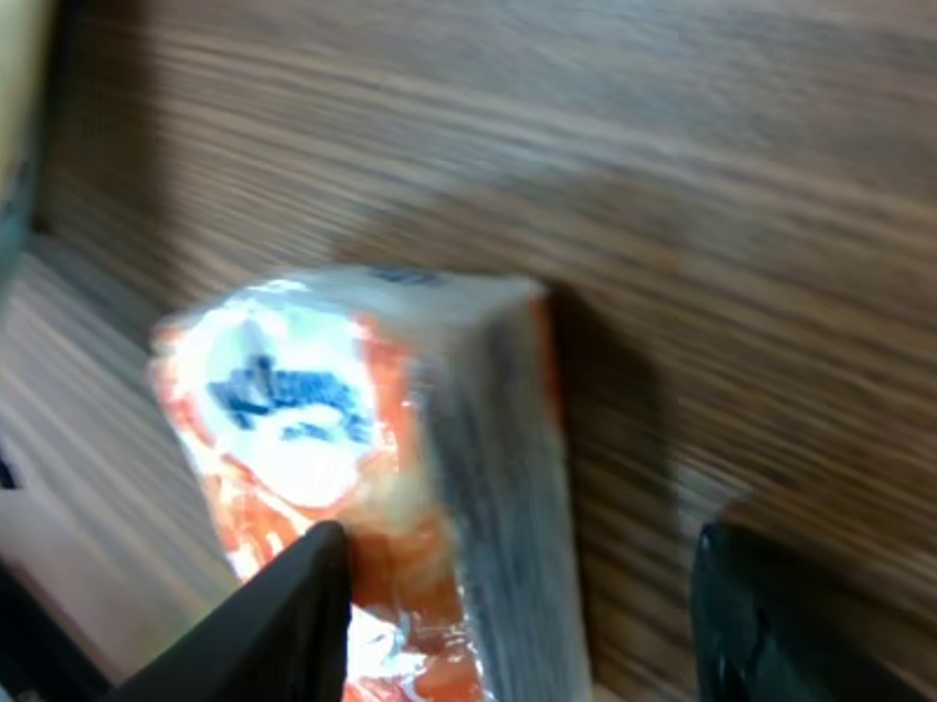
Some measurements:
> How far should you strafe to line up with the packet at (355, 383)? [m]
Left by 0.02 meters
